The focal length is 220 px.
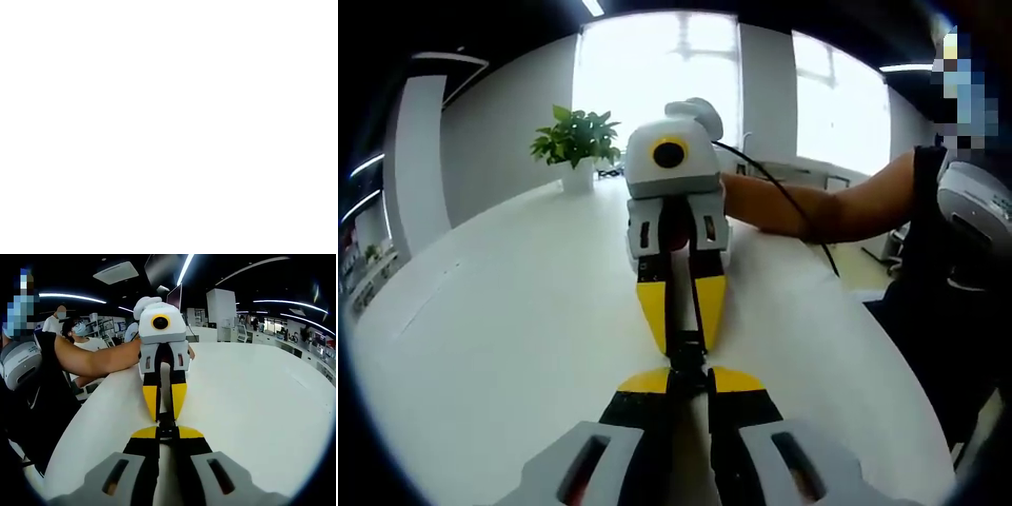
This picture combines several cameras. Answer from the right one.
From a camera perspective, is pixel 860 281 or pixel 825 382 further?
pixel 860 281

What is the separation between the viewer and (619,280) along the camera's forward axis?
21.9 centimetres

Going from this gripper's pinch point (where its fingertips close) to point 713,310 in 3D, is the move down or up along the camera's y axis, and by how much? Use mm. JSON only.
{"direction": "up", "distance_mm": 21}

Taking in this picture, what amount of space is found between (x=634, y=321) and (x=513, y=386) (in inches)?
4.34

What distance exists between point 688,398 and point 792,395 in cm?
6.0

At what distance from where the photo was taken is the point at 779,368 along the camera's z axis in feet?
0.40

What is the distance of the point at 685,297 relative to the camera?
0.646 feet

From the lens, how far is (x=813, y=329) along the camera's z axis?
14.9 cm

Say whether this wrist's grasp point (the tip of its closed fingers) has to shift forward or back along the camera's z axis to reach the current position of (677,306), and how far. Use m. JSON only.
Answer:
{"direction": "forward", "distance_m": 0.062}

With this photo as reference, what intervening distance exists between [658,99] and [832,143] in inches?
76.37

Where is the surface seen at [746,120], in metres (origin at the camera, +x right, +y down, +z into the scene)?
(0.592, -1.407, 1.771)

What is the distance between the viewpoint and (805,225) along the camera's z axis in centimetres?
28.6

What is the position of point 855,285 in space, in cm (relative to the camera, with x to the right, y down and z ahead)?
(144.8, 16.9, 148.6)

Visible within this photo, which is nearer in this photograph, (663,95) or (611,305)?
(611,305)

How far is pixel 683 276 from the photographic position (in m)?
0.23

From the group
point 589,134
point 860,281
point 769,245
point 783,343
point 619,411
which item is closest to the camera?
point 619,411

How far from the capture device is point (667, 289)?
0.16m

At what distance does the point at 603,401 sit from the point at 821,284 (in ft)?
0.74

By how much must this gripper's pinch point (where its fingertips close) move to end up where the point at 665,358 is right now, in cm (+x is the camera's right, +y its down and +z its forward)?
(-1.0, 1.1, 1.4)

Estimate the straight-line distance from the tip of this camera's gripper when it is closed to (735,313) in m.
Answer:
0.06

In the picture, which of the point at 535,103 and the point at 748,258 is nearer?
the point at 748,258

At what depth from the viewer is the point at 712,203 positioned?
0.17m

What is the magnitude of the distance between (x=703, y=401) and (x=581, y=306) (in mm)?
133

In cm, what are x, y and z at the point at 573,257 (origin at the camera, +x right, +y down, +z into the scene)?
(-14.4, -1.0, 26.6)

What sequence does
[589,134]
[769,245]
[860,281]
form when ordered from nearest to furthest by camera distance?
[769,245] < [589,134] < [860,281]

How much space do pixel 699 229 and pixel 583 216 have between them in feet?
1.15

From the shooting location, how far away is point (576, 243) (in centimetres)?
30.8
